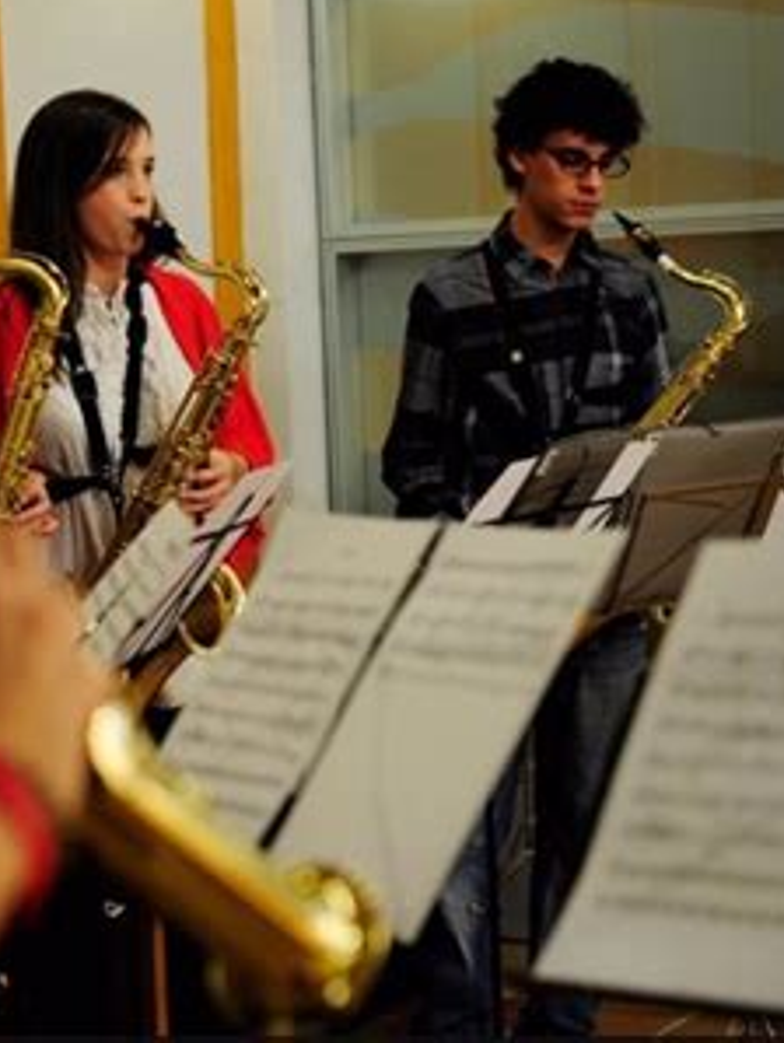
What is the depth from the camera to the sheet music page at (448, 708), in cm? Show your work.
Edges: (618, 532), (397, 938)
True span across the view ≈ 37.7 cm
Span in pixels = √((618 − 397)² + (938 − 532)²) = 462 px
Focal length ≈ 2290 px
Depth = focal length × true span ÷ span in pixels = 2290 × 37.7 ÷ 462 = 186.9 cm
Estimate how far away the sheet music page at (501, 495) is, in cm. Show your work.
Edges: (527, 458), (478, 524)
True span across the view ≈ 11.3 cm
Span in pixels = √((527 − 478)² + (524 − 458)²) = 82 px
Depth = focal length × true span ÷ span in pixels = 2290 × 11.3 ÷ 82 = 315.6 cm
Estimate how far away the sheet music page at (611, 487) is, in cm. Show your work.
Edges: (651, 433), (589, 529)
True span across the view ≈ 15.3 cm
Span in pixels = √((651 − 589)² + (529 − 433)²) = 114 px
Depth = focal length × true span ÷ span in pixels = 2290 × 15.3 ÷ 114 = 307.3 cm
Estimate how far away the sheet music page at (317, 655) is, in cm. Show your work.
Edges: (416, 521), (246, 837)
True span across the view ≈ 31.8 cm
Span in pixels = √((416 − 246)² + (837 − 521)²) = 359 px
Depth = focal length × true span ÷ span in pixels = 2290 × 31.8 ÷ 359 = 202.8 cm
